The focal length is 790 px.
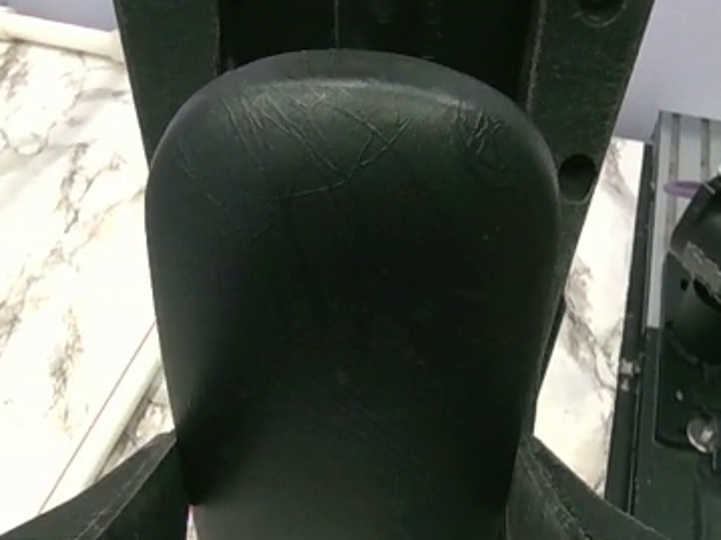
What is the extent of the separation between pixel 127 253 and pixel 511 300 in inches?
23.36

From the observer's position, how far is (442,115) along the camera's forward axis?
10.3 cm

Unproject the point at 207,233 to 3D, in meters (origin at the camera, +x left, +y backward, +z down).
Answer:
(0.021, -0.111, -0.005)

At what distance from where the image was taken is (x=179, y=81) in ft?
0.534

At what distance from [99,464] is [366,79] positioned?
0.464 metres

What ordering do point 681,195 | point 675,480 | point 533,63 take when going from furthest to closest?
point 681,195 > point 675,480 > point 533,63

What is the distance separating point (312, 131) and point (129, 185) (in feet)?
2.166

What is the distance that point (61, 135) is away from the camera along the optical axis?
782 mm

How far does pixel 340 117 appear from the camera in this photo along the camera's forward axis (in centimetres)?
10.3

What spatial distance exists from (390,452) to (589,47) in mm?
85

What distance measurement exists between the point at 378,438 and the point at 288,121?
0.174 feet

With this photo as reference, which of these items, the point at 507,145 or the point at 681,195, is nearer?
the point at 507,145

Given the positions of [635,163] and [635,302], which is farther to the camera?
[635,163]

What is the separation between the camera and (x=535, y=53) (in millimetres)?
153

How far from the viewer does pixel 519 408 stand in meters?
0.129

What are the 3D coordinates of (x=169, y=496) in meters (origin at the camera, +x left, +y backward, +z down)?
(0.031, -0.127, 0.037)

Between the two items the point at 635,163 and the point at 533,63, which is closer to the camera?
the point at 533,63

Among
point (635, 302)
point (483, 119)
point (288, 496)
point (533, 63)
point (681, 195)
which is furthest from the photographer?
point (681, 195)

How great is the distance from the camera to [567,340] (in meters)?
0.606

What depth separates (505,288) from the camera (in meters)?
0.113

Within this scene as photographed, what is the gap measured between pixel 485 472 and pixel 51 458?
0.464m

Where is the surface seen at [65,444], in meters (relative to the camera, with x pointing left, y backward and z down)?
(0.202, -0.533, 0.119)

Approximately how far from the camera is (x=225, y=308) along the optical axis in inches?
4.58
